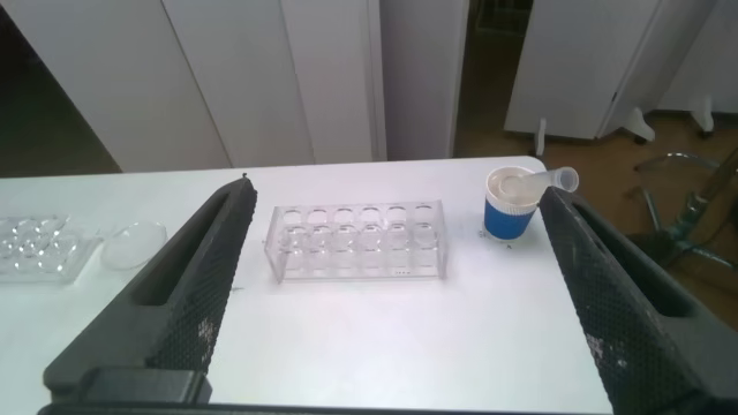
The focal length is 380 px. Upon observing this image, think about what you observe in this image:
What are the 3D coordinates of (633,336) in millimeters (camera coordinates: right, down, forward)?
(57, 26, 79)

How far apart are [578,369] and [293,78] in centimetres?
129.1

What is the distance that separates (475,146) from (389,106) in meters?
0.52

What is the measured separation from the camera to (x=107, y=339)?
69mm

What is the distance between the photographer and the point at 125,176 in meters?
0.73

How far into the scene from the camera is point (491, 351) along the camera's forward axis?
0.45 m

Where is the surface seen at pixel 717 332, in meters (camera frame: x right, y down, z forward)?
(0.068, 0.023, 0.072)

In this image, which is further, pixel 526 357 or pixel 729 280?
pixel 729 280

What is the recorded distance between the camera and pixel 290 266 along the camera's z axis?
544 mm

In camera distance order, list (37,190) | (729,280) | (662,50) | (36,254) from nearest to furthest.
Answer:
(36,254) → (37,190) → (729,280) → (662,50)

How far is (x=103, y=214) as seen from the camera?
663 millimetres

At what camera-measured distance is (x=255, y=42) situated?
130.5 centimetres

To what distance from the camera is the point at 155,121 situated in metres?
1.45

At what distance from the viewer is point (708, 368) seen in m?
0.07

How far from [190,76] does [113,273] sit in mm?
1087

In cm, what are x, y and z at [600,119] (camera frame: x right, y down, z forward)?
(101.0, -39.9, 160.2)

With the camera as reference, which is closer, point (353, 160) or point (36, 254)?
point (36, 254)

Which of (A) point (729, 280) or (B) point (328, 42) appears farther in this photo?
(A) point (729, 280)

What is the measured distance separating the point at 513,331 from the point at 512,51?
2.34 metres

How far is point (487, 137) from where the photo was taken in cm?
183.3

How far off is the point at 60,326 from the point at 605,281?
66.4cm

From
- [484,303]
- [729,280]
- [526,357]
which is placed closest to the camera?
[526,357]

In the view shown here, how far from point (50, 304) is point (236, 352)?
12.29 inches
